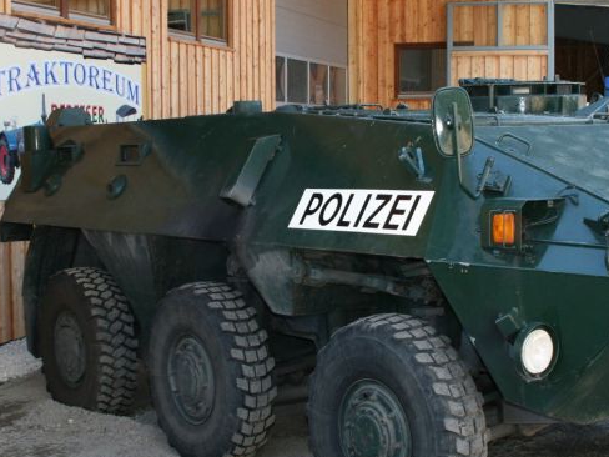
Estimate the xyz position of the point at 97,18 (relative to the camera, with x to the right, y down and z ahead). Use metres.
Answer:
(-1.64, -1.68, 9.84)

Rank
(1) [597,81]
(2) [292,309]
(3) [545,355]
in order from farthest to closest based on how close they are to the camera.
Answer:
(1) [597,81], (2) [292,309], (3) [545,355]

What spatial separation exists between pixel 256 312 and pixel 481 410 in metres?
1.58

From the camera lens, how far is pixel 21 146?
8.33 metres

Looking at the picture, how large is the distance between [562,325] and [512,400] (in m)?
0.40

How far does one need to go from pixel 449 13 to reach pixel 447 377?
12677 mm

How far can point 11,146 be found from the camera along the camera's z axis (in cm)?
865

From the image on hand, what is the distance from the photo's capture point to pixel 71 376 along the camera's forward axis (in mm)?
6975

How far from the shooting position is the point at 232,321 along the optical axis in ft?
18.5

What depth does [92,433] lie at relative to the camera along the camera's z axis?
6.47 m

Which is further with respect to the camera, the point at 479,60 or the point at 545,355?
the point at 479,60

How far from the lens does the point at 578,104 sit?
6264 millimetres

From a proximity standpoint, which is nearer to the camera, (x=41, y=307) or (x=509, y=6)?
(x=41, y=307)

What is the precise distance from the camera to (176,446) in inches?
233

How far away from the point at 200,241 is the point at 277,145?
93 centimetres

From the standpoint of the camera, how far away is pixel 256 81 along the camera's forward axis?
12916 millimetres

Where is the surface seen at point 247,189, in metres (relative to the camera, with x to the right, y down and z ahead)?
(-0.26, -0.18, 5.61)

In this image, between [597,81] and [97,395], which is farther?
[597,81]

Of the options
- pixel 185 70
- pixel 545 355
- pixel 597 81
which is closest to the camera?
pixel 545 355

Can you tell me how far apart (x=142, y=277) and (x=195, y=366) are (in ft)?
3.10

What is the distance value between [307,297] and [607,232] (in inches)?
63.2

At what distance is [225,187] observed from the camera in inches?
223

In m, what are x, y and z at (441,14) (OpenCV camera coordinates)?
(1.88, -2.95, 16.83)
